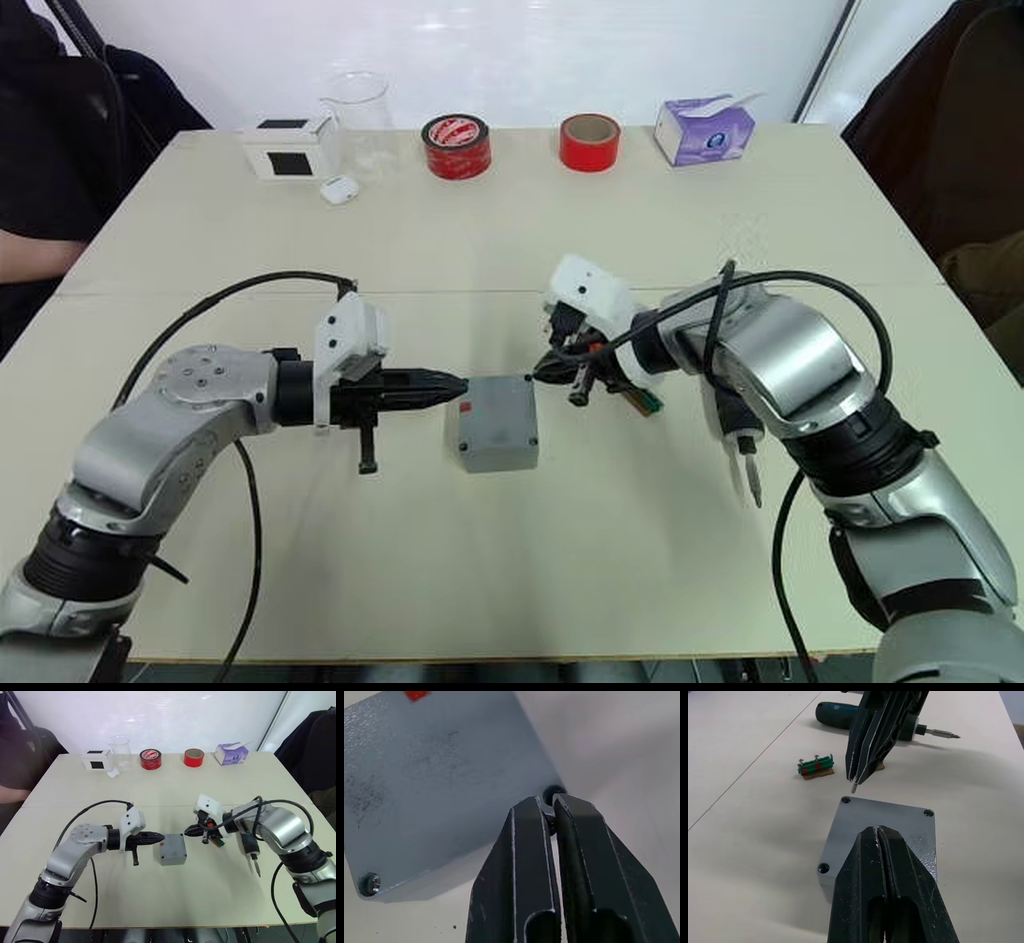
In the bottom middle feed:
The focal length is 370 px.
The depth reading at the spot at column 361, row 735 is 13 cm.
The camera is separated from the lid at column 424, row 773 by 12 cm.
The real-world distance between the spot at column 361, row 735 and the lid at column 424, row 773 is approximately 3 cm.
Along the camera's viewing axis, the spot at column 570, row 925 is 7 cm out.
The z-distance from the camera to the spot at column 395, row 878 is 12 cm.
